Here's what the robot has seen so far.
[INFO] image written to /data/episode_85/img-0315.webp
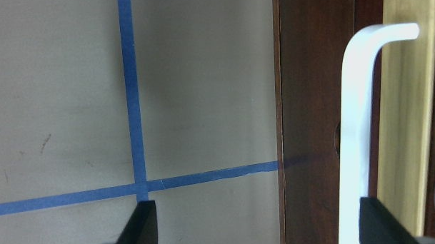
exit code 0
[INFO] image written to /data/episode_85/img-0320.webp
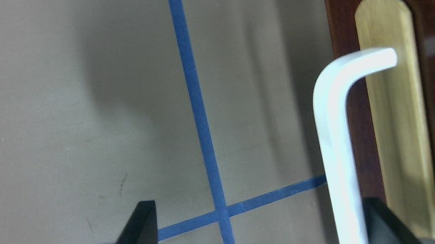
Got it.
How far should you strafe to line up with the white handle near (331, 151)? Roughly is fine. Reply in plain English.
The lateral offset of the white handle near (331, 151) from the gripper fingertips is 3 centimetres right.
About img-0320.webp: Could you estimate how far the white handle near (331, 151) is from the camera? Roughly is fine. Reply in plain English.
As far as I can tell, the white handle near (331, 151) is 14 centimetres from the camera.
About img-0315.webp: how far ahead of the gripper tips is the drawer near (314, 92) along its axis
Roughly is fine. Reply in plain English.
The forward distance from the fingertips along the approach axis to the drawer near (314, 92) is 10 centimetres.
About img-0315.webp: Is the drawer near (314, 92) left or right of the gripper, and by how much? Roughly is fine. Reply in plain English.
Compared with the fingertips, the drawer near (314, 92) sits off to the side by 5 centimetres right.
